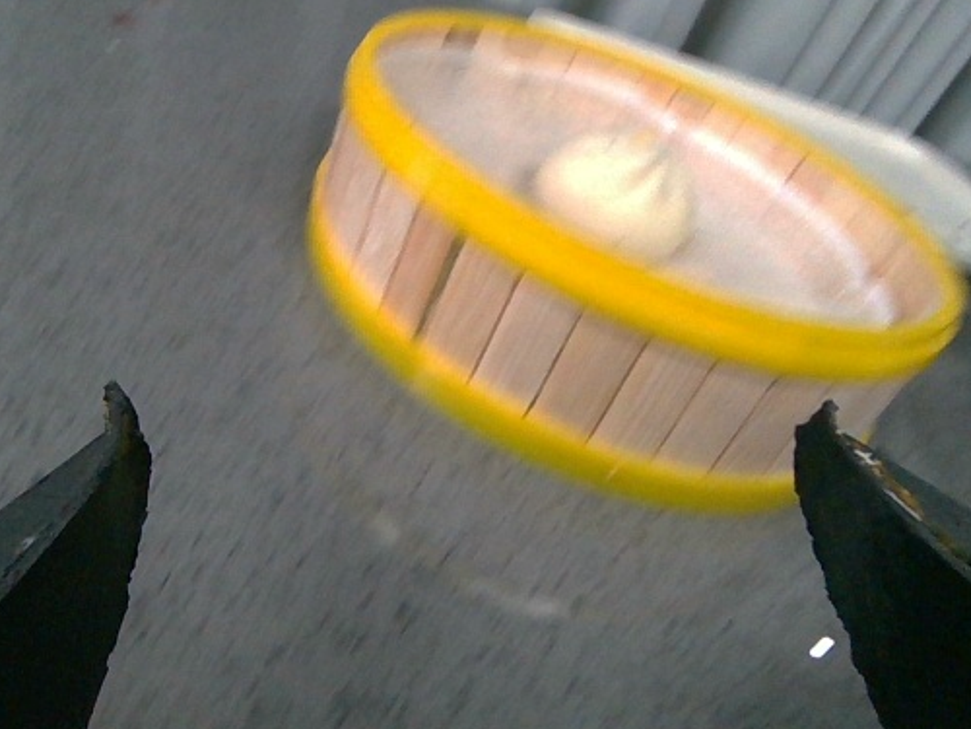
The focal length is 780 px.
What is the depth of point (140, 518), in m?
0.10
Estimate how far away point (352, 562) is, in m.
0.17
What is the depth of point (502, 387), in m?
0.21
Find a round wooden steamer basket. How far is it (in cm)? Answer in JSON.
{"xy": [653, 385], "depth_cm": 19.7}
